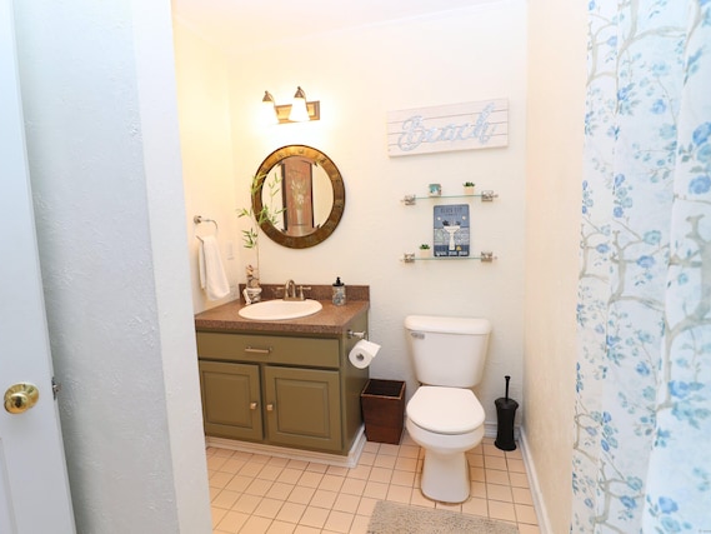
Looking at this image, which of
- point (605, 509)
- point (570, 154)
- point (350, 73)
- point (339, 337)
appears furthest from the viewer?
point (350, 73)

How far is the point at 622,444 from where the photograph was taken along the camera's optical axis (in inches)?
23.3

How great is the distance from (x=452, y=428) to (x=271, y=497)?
3.22 feet

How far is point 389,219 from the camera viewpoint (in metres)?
2.42

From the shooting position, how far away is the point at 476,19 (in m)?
2.17

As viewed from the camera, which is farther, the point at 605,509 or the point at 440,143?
the point at 440,143

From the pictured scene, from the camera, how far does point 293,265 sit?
2598 mm

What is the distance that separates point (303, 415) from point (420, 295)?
3.30ft

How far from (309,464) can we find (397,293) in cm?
114

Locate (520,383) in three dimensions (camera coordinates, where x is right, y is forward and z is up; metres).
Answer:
(1.00, 2.35, -0.71)

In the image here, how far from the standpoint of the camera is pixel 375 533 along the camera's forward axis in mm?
1661

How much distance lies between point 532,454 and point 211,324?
1834mm

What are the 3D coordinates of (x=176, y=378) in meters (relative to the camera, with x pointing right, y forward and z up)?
(-0.46, 0.96, -0.29)

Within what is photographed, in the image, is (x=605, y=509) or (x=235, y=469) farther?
(x=235, y=469)

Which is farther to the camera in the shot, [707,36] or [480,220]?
[480,220]

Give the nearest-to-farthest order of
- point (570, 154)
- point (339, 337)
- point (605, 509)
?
1. point (605, 509)
2. point (570, 154)
3. point (339, 337)

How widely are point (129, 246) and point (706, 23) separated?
104 centimetres

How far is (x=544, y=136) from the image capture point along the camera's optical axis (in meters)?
1.75

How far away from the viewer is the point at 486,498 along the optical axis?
188 centimetres

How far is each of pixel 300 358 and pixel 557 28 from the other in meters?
1.87

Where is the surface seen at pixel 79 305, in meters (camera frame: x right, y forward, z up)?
(-0.72, 0.96, -0.10)

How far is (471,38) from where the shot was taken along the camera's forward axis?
2197 mm

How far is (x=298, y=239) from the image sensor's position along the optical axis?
2552 millimetres
